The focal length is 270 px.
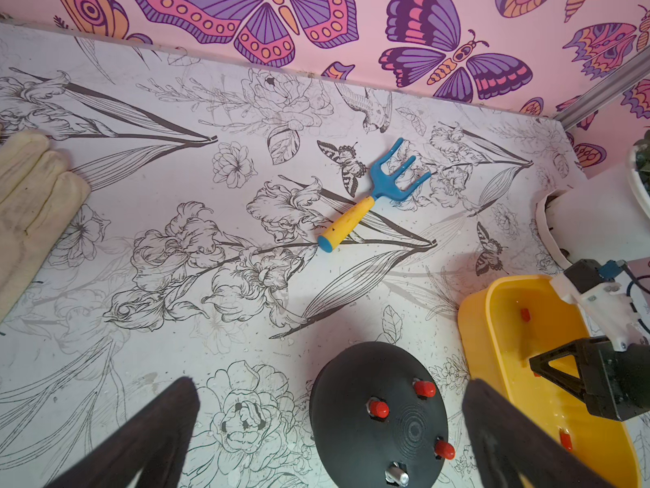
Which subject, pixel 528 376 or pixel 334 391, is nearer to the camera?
pixel 334 391

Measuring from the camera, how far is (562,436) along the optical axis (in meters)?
0.362

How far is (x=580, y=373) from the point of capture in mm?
296

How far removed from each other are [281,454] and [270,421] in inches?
1.18

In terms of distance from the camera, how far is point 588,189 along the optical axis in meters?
0.436

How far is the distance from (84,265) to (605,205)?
0.682 meters

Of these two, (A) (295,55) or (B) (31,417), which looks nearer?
(B) (31,417)

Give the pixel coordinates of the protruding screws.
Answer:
(397,474)

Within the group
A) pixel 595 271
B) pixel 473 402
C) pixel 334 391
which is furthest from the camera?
pixel 595 271

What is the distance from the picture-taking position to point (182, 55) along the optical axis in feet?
1.278

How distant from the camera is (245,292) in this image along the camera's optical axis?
31.0cm

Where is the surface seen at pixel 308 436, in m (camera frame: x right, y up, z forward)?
(-0.017, -0.184, 0.282)

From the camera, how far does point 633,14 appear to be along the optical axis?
1.521 feet

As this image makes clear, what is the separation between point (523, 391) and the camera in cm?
37.0

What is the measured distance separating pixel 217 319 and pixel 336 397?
150 mm

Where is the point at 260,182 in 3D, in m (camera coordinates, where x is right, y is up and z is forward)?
(-0.085, 0.076, 0.360)

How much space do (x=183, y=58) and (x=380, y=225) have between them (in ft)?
1.173

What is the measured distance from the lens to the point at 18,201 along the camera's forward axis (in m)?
0.267

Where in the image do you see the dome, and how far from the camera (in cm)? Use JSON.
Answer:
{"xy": [379, 408], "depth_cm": 19.6}
